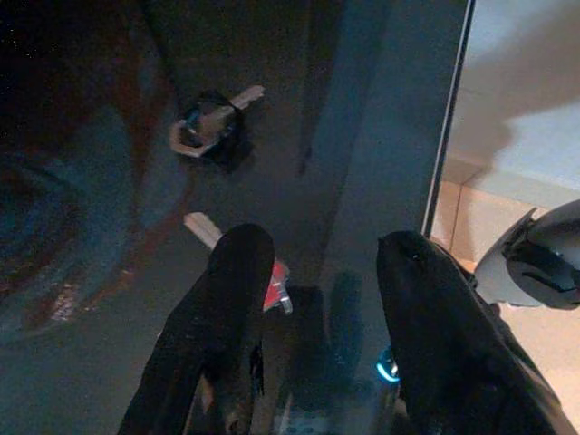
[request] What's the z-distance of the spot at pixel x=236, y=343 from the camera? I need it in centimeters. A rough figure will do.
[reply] 6
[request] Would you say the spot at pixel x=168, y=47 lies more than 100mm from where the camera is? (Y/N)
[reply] Y
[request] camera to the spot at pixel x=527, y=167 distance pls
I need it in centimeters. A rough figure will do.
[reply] 75
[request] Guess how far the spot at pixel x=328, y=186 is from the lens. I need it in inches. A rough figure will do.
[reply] 7
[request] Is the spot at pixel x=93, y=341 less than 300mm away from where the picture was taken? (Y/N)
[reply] Y
